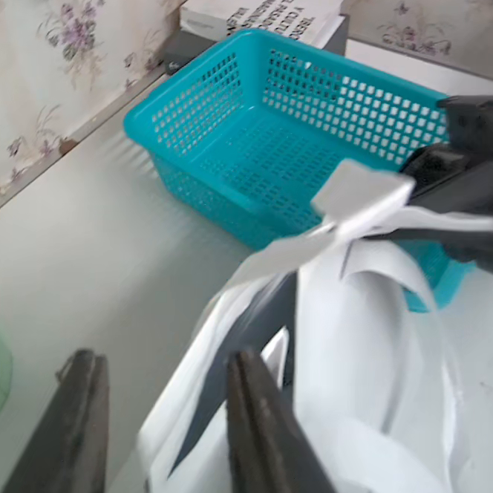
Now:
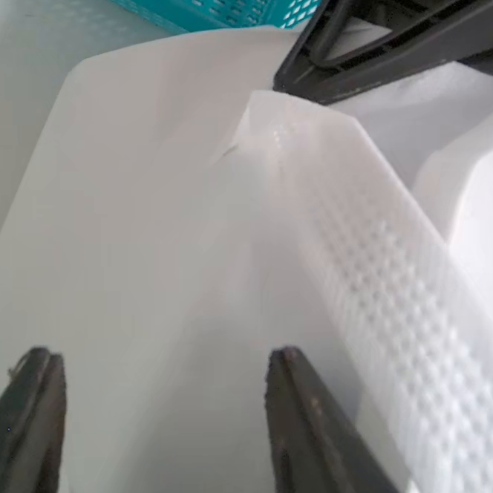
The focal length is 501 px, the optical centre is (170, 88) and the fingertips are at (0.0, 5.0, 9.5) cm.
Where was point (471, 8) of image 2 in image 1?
[460, 183]
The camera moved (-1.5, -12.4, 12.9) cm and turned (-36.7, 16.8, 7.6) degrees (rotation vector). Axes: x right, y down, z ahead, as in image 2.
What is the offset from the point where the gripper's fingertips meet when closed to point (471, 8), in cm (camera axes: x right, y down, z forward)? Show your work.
Match in image 1: (460, 183)
Lens distortion: small, but non-square pixels can throw off triangulation
Estimated depth ≈ 14.6 cm
Right of the camera = (x - centre x) × depth / focal length = (471 - 170) × 14.6 / 501 = 8.8 cm
Down from the camera = (y - centre y) × depth / focal length = (8 - 88) × 14.6 / 501 = -2.3 cm
Offset = (right, down, depth) - fingertips = (8.8, -2.3, 14.6) - (0.0, 5.0, 9.5) = (8.8, -7.3, 5.1) cm
Would closing now pinch that exact spot? no
